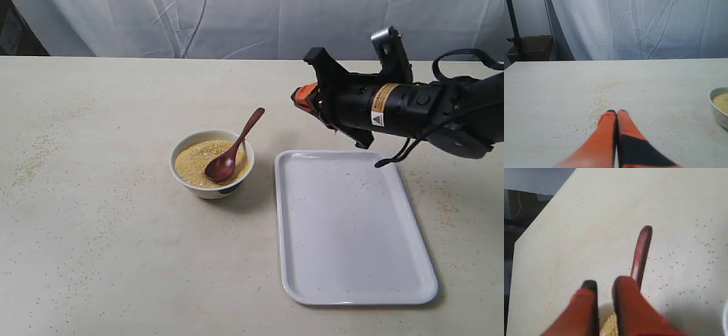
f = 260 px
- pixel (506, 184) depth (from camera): 72.2 centimetres.
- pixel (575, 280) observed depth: 46.0 centimetres.
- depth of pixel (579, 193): 48.8 centimetres.
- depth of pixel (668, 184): 28.7 centimetres.
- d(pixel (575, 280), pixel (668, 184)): 25.2 centimetres.
